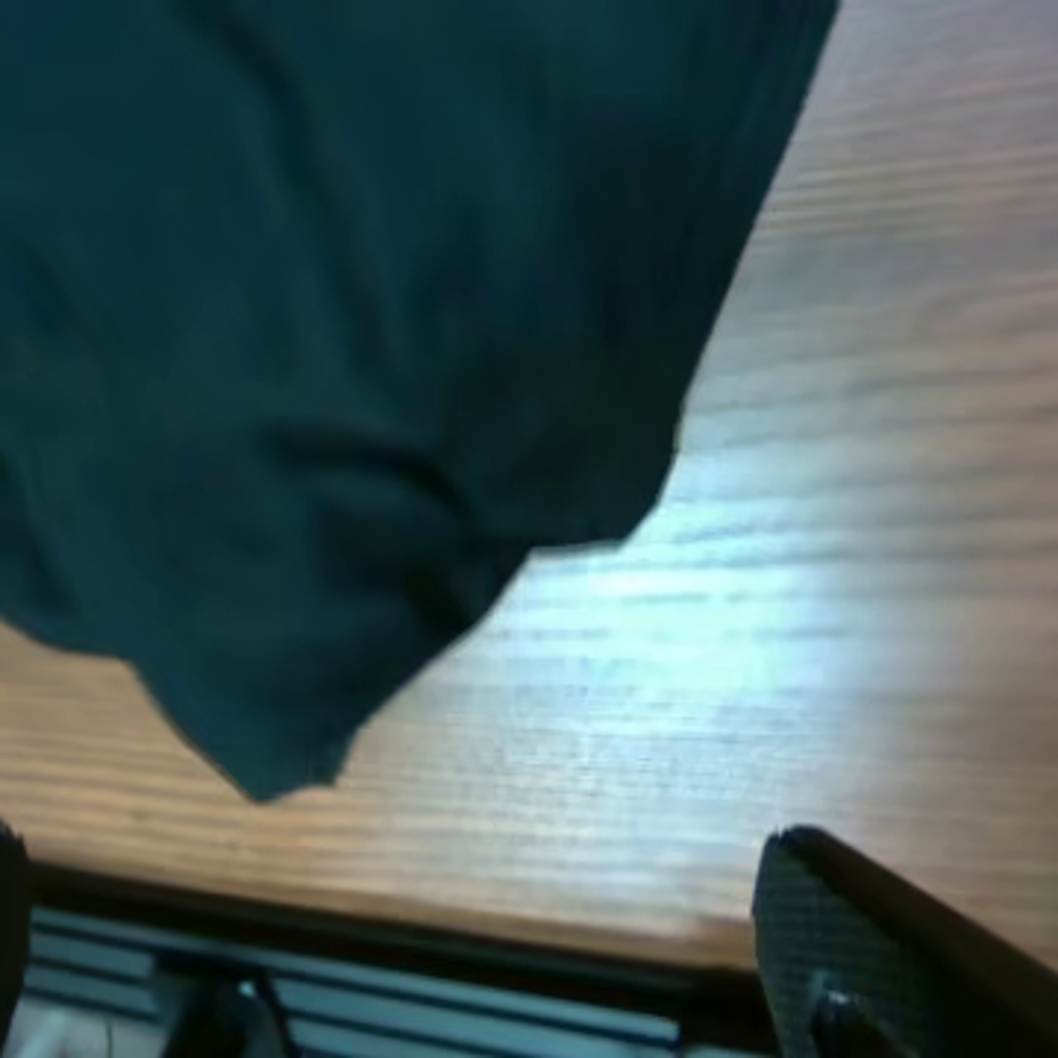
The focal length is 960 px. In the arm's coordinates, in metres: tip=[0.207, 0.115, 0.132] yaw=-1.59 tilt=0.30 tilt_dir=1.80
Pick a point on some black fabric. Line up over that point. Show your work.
Black fabric: at (233, 277)
Where the gripper would land: (575, 400)
Offset right in the picture ≈ -0.080 m
Offset up in the picture ≈ 0.019 m
Picture right, in the arm's axes = (cos(yaw), sin(yaw)) = (cos(-1.59), sin(-1.59)) = (-0.019, -1.000)
Picture up, in the arm's axes = (-sin(yaw), cos(yaw)) = (1.000, -0.019)
Move = offset right · picture right + offset up · picture up = -0.080 · (-0.019, -1.000) + 0.019 · (1.000, -0.019) = (0.021, 0.080) m
Goal = tip + move = (0.207, 0.115) + (0.021, 0.080) = (0.228, 0.195) m
Distance to move = √(0.021² + 0.080²) = 0.083 m
Lined up already (within 0.02 m)? 0.083 ≥ 0.02, so no
